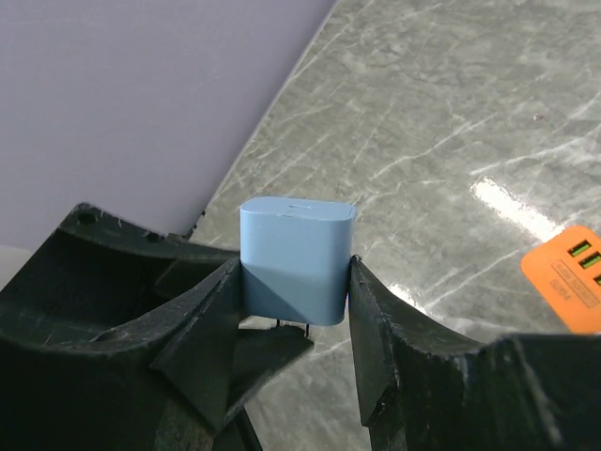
### If objects are stored in an array ordered by image column, with index 0 at the left, which gets the last index: the light blue plug @ column 295, row 240 or the orange power strip @ column 562, row 268?
The orange power strip.

### Which way in the image would the orange power strip @ column 562, row 268 need to slide to cover the light blue plug @ column 295, row 240, right or left?
Left.

